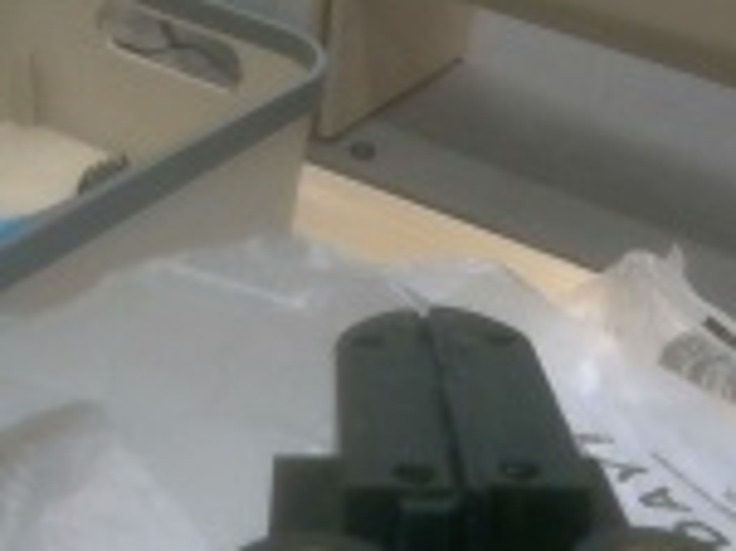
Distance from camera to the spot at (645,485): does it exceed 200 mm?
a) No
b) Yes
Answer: b
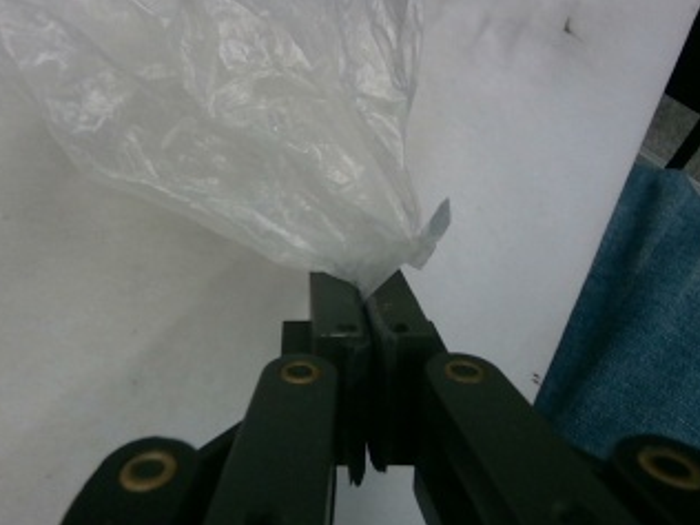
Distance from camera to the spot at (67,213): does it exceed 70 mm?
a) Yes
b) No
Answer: a
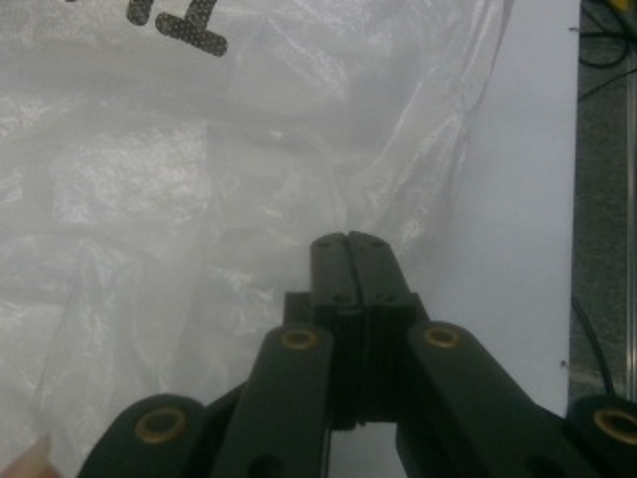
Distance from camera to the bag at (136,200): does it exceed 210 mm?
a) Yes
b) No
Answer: b
